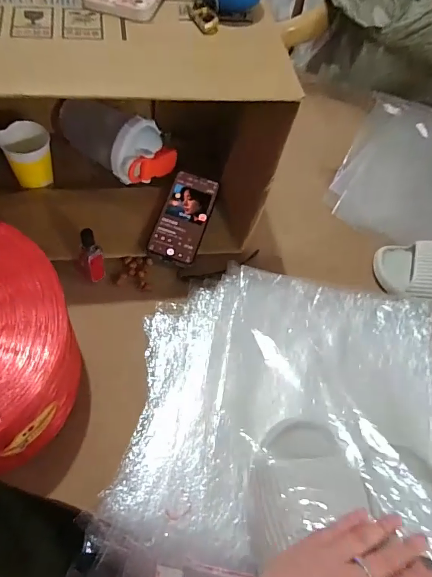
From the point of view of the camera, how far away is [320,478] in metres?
0.37

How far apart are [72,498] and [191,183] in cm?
50.8

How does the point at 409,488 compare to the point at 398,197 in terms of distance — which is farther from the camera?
the point at 398,197

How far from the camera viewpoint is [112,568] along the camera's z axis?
0.37m

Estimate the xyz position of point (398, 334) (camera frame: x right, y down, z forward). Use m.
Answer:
(0.247, 0.073, 0.560)

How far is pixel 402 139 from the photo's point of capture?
87.0 centimetres

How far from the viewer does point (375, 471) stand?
1.208 feet

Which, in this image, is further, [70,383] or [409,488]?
[70,383]

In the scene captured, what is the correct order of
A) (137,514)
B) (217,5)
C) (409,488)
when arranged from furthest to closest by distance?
(217,5)
(137,514)
(409,488)

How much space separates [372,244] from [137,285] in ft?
1.32

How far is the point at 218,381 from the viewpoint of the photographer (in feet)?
1.59

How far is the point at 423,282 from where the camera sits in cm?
63.2

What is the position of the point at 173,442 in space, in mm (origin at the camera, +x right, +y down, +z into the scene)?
(-52, 188, 438)

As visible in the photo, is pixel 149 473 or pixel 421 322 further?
pixel 421 322

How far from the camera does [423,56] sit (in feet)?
3.26

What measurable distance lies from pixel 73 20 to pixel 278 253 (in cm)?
39.4

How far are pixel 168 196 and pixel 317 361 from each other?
344mm

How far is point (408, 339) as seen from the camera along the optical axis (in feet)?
1.83

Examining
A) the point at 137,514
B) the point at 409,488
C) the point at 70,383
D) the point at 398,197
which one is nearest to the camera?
the point at 409,488

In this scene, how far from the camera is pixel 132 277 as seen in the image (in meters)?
0.59

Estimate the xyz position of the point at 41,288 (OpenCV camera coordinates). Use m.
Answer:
(-0.191, 0.005, 0.415)

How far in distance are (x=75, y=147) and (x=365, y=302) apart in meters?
0.53

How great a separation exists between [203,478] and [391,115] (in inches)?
34.09
